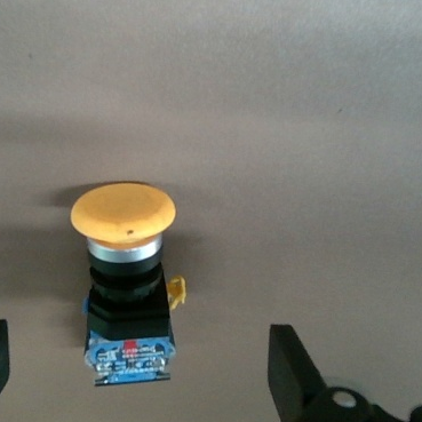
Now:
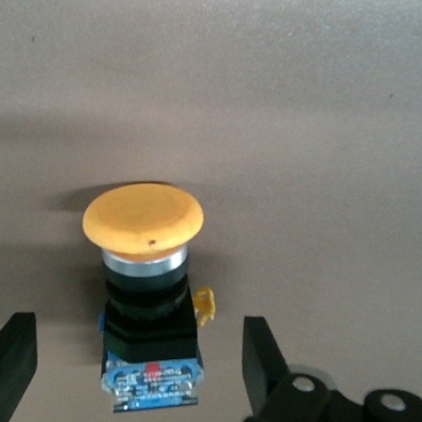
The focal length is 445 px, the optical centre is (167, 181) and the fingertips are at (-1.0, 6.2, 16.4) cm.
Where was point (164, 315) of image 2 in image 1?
[140, 297]
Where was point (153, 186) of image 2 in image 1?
[133, 186]
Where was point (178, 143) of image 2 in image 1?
[156, 148]
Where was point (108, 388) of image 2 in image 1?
[90, 363]
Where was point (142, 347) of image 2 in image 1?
[121, 326]
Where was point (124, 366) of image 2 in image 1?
[104, 343]
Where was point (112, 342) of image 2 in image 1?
[95, 322]
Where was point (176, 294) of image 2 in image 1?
[152, 279]
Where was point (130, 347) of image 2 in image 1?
[110, 326]
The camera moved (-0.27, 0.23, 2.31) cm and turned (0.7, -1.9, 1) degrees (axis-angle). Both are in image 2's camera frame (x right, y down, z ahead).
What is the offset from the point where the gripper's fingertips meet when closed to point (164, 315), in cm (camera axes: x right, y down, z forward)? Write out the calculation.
In image 1: (140, 297)
Lens distortion: small
Corrected for the turn = (140, 297) rotated by (-0.7, 1.9, -1) degrees = (157, 303)
Shift in y = 303 - 315 = -12 px
Pixels from centre = 303 - 181 = 122 px
Depth = (focal length * move down - pixels from centre * move ahead) / shift = (445 * 0.23 - 122 * 2.31) / (-12) = (102.35 - 281.82) / (-12) = -179.47 / (-12) = 15.0 cm
Right of the camera = (x - centre x) * depth / focal length = (164 - 167) * 15.0 / 445 = -0.1 cm
Down from the camera = (y - centre y) * depth / focal length = (315 - 181) * 15.0 / 445 = 4.5 cm
From the fingertips = (right, down, depth) - fingertips = (-0.1, 4.5, 15.0) - (-1.0, 6.2, 16.4) = (0.9, -1.7, -1.4) cm
Would closing now pinch that exact spot? maybe
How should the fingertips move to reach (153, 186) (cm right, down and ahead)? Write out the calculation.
In image 1: (133, 186)
Lens distortion: small
Corrected for the turn = (133, 186) rotated by (-0.7, 1.9, -1) degrees = (148, 192)
Shift in y = 192 - 186 = 6 px, too small to triangulate
Depth: about 15.5 cm
Right of the camera = (x - centre x) * depth / focal length = (153 - 167) * 15.5 / 445 = -0.5 cm
Down from the camera = (y - centre y) * depth / focal length = (186 - 181) * 15.5 / 445 = 0.2 cm
From the fingertips = (right, down, depth) - fingertips = (-0.5, 0.2, 15.5) - (-1.0, 6.2, 16.4) = (0.5, -6.0, -0.9) cm
Would closing now pinch that exact spot? no
